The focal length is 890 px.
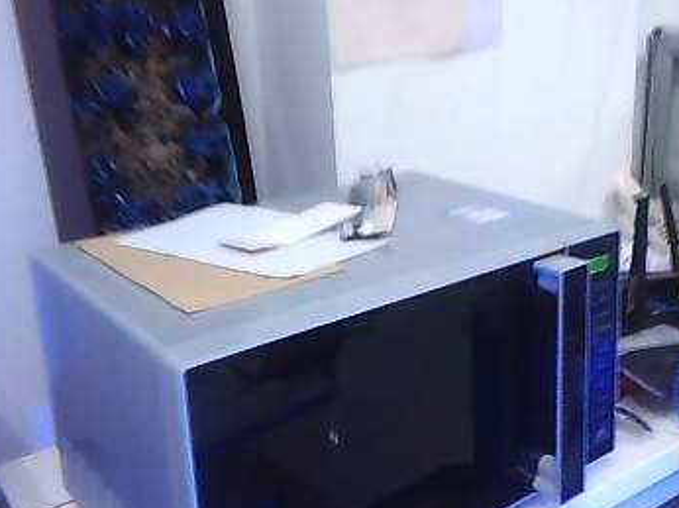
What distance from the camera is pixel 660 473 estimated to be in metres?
0.937

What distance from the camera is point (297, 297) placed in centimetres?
69.5

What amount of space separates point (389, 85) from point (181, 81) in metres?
0.265

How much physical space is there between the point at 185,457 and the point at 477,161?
789mm

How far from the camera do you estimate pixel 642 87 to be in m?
1.572

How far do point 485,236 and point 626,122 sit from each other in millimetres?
759

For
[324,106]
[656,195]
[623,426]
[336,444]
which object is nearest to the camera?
[336,444]

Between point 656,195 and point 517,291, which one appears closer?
point 517,291

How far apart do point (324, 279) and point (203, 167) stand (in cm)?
43.2

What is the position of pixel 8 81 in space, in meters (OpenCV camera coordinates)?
(-0.392, -0.208, 1.109)

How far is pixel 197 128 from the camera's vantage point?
111.5 centimetres

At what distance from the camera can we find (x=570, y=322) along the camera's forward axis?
0.761 meters

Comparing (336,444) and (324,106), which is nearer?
(336,444)

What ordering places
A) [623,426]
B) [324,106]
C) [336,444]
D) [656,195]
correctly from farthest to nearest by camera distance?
1. [656,195]
2. [324,106]
3. [623,426]
4. [336,444]

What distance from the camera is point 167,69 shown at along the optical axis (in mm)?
1106

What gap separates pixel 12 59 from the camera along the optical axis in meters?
1.105

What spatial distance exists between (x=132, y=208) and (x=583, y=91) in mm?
731

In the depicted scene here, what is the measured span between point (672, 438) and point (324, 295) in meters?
0.488

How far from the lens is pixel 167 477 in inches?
25.66

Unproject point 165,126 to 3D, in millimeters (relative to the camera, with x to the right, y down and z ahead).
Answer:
(-208, -155, 1098)

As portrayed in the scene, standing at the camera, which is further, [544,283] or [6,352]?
[6,352]

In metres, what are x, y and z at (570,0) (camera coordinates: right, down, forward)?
(0.349, -0.385, 1.315)

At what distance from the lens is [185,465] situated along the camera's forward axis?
0.618 meters
